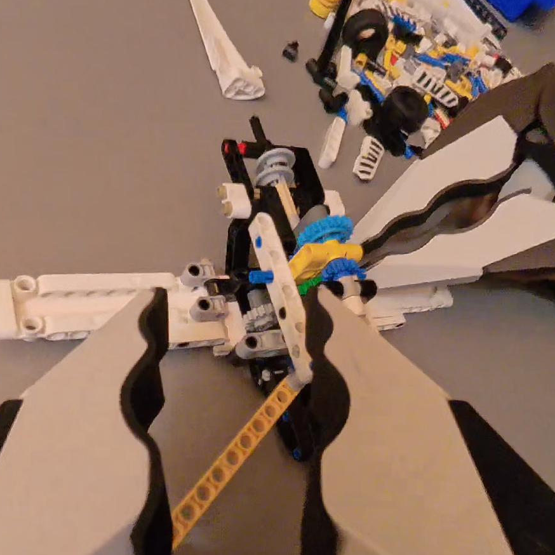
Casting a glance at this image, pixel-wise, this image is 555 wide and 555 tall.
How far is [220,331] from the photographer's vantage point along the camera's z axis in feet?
0.689

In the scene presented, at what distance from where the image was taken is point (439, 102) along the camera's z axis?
1.318 feet

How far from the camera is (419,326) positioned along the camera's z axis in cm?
28.8

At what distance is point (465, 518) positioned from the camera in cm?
7.0

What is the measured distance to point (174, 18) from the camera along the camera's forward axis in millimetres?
323

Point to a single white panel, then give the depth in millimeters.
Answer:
(223, 47), 319 millimeters

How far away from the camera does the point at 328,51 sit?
1.181ft
